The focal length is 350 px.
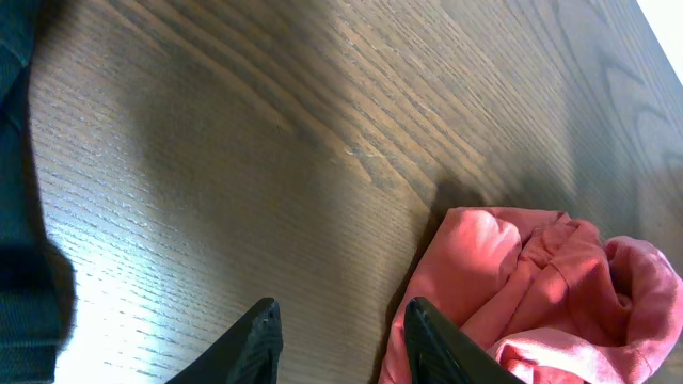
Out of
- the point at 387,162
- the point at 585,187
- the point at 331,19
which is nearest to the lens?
the point at 331,19

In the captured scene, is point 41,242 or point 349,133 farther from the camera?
point 349,133

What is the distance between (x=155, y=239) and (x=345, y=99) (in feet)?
0.440

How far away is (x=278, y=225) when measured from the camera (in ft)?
0.663

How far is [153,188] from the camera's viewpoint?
0.169 m

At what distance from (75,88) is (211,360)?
153 mm

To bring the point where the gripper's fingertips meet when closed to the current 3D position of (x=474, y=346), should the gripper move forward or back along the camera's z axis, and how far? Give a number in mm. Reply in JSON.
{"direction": "back", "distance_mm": 29}

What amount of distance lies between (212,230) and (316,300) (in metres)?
0.078

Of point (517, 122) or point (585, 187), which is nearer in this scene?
point (517, 122)

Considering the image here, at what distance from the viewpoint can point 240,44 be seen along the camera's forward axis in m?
0.186

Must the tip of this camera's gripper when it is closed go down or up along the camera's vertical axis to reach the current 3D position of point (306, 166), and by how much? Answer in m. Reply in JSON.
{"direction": "up", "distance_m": 0.049}

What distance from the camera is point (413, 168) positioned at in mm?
250

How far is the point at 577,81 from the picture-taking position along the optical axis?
34.9cm

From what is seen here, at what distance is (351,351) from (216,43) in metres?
0.205

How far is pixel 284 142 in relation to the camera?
0.201 meters

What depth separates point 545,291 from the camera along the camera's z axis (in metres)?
0.209

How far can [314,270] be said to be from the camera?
21.5 cm

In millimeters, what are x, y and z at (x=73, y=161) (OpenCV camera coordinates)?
(-121, -14, 153)

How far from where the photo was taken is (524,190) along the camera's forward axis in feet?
1.034

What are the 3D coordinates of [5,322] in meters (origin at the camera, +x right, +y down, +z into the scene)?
(-0.124, 0.048, 0.126)

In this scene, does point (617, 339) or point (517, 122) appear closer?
point (617, 339)

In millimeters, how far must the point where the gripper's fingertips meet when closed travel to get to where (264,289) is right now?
116

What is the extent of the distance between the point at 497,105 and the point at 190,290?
0.880ft

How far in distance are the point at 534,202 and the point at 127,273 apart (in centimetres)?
32.5

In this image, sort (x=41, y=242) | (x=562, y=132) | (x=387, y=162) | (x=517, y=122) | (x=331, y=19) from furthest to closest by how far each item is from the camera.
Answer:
1. (x=562, y=132)
2. (x=517, y=122)
3. (x=387, y=162)
4. (x=331, y=19)
5. (x=41, y=242)

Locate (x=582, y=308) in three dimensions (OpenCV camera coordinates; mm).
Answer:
(143, 70, 207)

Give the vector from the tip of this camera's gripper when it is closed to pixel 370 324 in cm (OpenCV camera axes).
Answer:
(1.9, 5.7, 14.3)
